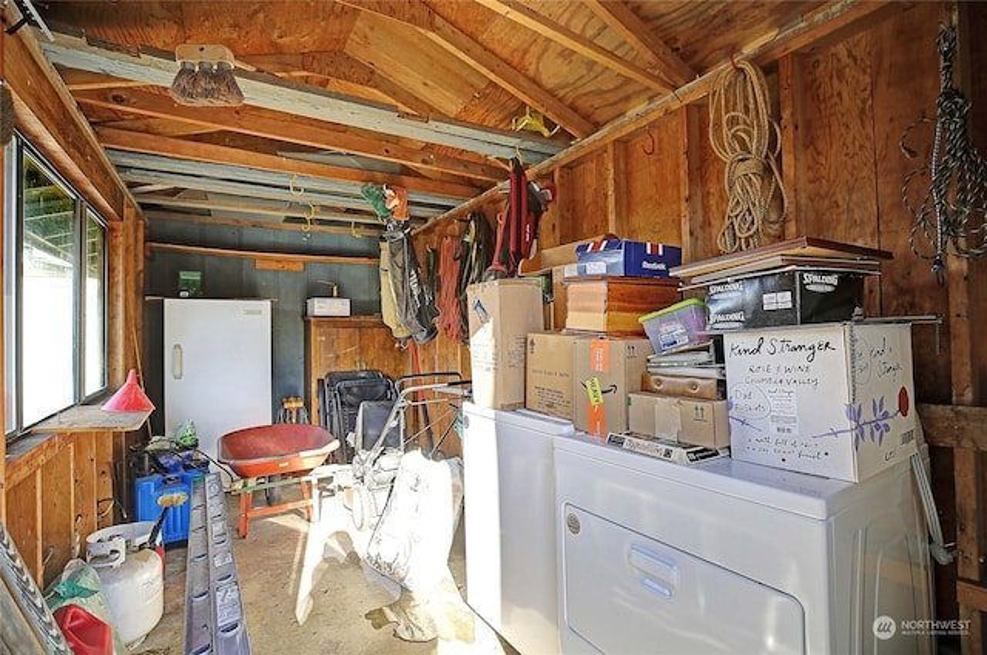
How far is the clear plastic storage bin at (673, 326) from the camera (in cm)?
164.3
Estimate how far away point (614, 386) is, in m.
1.713
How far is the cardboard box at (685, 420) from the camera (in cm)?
147.9
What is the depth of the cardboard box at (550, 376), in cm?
197.1
